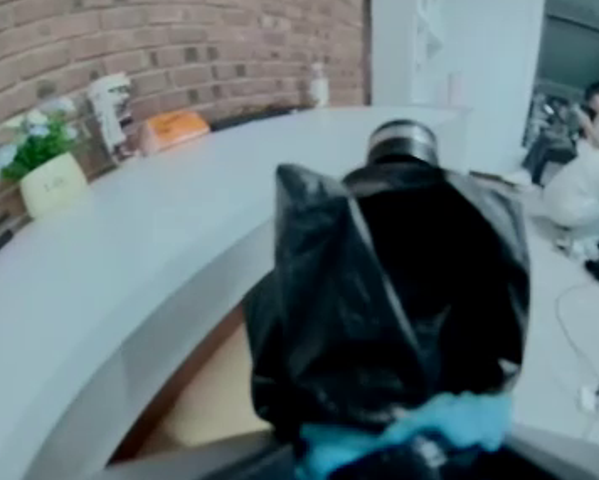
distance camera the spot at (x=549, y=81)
Around 1.598 m
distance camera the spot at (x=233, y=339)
Around 0.334 m
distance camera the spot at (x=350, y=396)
Around 0.066 m
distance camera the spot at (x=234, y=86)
Around 0.812 m
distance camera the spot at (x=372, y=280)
Around 0.071 m
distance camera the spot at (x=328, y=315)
Around 0.075 m
